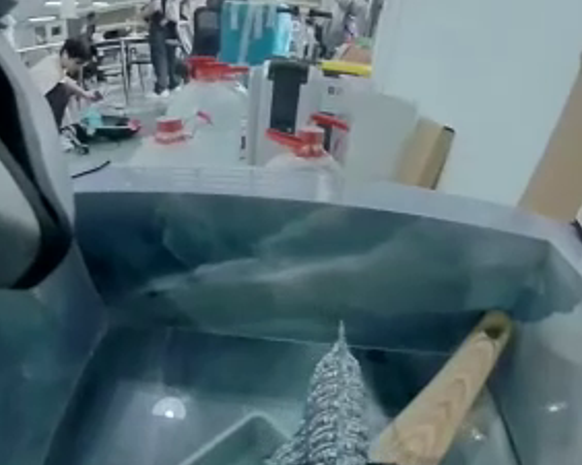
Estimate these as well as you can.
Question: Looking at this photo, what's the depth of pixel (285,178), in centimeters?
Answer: 21.2 centimeters

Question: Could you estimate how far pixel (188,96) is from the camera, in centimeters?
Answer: 104.5 centimeters

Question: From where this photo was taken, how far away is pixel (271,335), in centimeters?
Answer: 24.7 centimeters

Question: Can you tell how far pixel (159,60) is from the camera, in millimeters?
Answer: 3085 millimeters

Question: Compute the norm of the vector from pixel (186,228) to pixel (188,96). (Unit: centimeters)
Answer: 99.8 centimeters

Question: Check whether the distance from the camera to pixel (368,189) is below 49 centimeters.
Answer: yes

